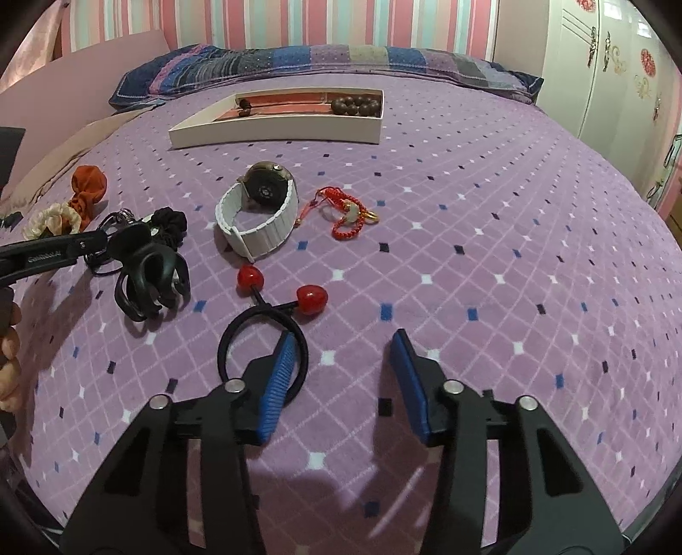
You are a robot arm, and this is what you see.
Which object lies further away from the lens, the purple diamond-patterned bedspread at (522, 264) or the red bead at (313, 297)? The purple diamond-patterned bedspread
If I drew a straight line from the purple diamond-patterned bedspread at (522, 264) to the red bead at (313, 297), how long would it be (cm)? 15 cm
